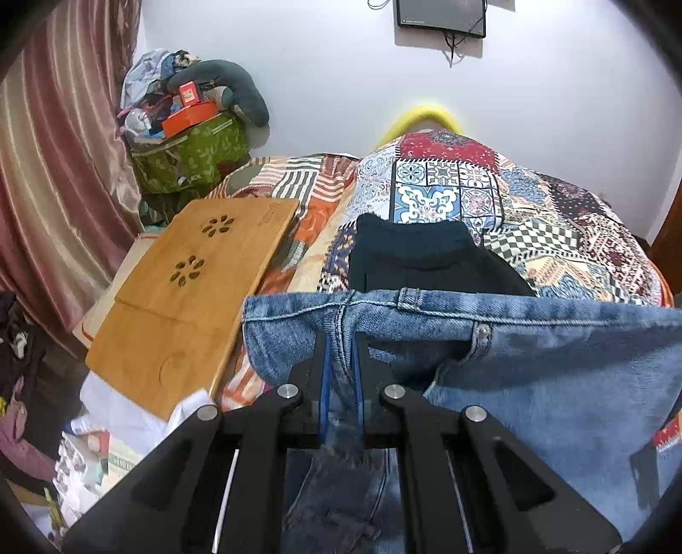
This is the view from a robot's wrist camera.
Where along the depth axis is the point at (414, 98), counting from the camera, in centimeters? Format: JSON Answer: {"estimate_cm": 103.1}
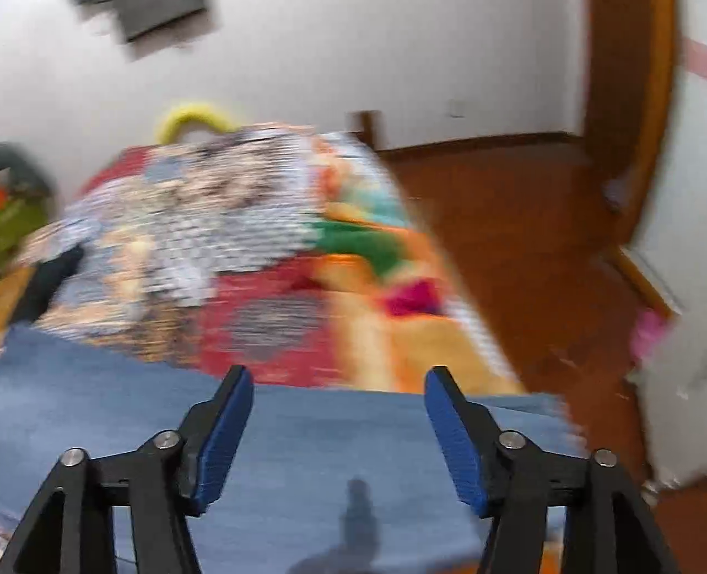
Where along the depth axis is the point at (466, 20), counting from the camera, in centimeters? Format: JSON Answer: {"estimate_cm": 122.3}
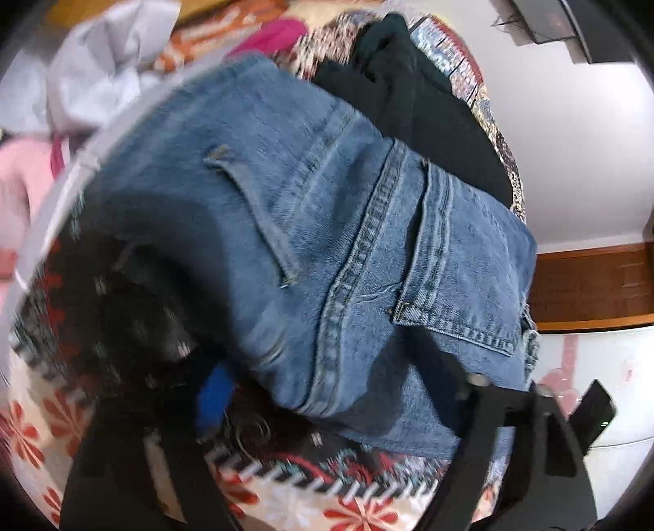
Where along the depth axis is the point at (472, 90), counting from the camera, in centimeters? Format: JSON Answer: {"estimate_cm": 40.2}
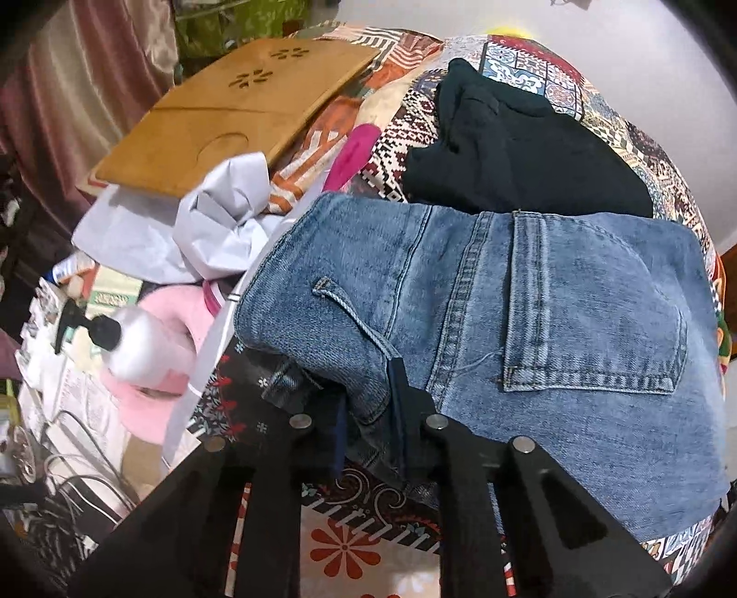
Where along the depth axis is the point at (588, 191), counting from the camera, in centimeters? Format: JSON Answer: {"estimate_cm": 19.6}
